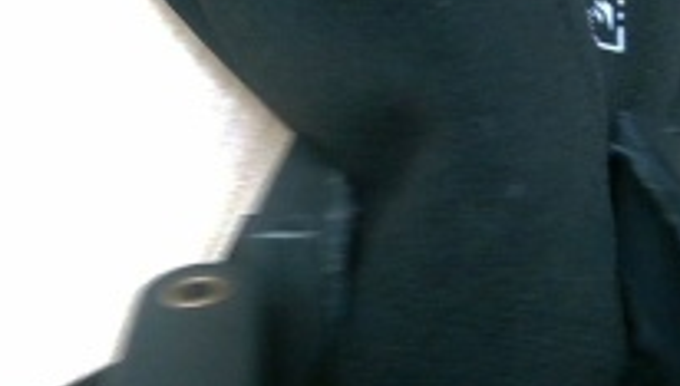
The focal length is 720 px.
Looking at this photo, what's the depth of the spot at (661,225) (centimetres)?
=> Its depth is about 8.5 centimetres.
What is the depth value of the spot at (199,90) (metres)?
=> 0.110 metres or so.
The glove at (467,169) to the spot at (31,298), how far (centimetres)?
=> My estimate is 6.7 centimetres.
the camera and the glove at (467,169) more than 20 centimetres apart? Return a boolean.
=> false
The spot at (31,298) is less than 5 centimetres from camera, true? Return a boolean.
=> false
